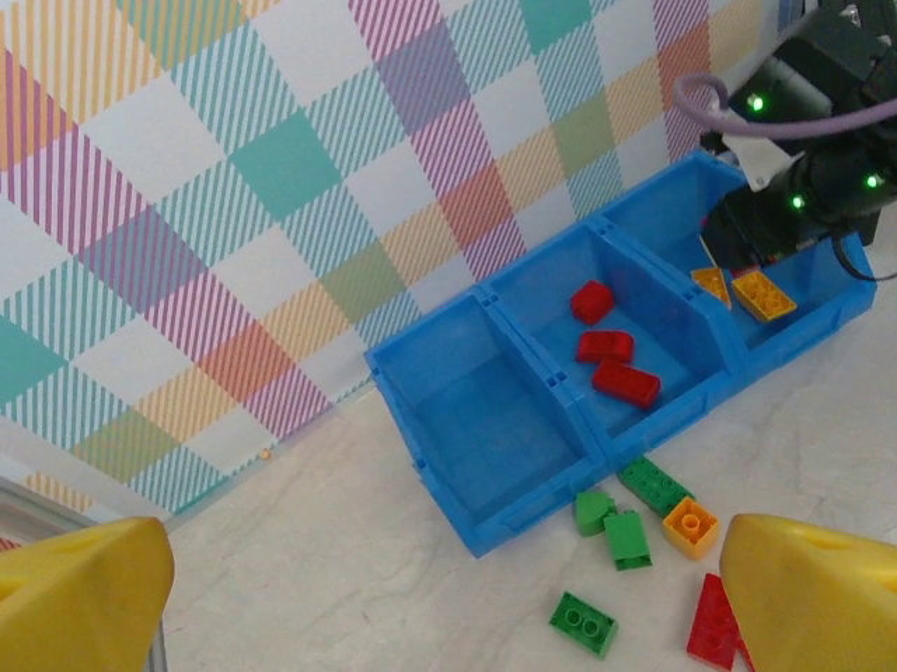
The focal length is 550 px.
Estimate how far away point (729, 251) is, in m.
0.46
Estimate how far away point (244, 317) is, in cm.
64.4
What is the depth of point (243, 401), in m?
0.71
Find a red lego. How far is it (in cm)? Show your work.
Location: (593, 301)
Edge pixels: (576, 318), (607, 287)
Size in the image = √((607 - 576)² + (318 - 287)²) = 44 px
Physical size ≈ 5.1 cm
Distance = focal length × physical size / size in the image = 550 × 5.1 / 44 = 63.8 cm
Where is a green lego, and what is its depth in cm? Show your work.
Location: (580, 622)
Edge pixels: (556, 609), (611, 641)
Size in the image = √((611 - 556)² + (641 - 609)²) = 64 px
Physical size ≈ 5.0 cm
Distance = focal length × physical size / size in the image = 550 × 5.0 / 64 = 43.0 cm
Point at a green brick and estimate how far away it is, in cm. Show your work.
Location: (627, 542)
Edge pixels: (620, 514), (634, 567)
Size in the image = √((634 - 620)² + (567 - 514)²) = 55 px
Physical size ≈ 4.6 cm
Distance = focal length × physical size / size in the image = 550 × 4.6 / 55 = 46.0 cm
